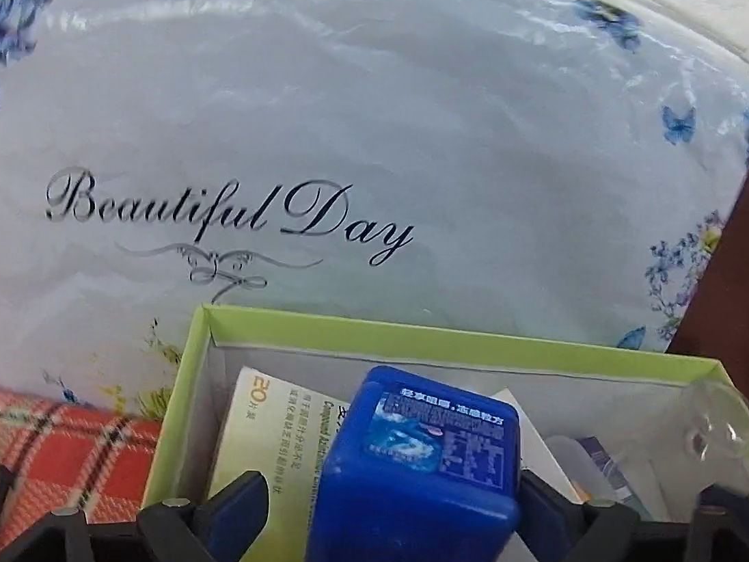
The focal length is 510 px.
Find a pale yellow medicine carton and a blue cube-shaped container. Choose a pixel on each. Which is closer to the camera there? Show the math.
Pale yellow medicine carton: at (265, 439), depth ≈ 18.2 cm
Blue cube-shaped container: at (418, 501), depth ≈ 12.8 cm
Depths: 12.8 < 18.2
Answer: blue cube-shaped container
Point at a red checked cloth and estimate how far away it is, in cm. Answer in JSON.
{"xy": [19, 439], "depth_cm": 23.4}
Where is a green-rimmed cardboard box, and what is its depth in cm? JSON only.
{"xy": [532, 346], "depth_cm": 23.1}
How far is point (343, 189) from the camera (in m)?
0.198
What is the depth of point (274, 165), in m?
0.190
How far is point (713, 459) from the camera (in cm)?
23.9
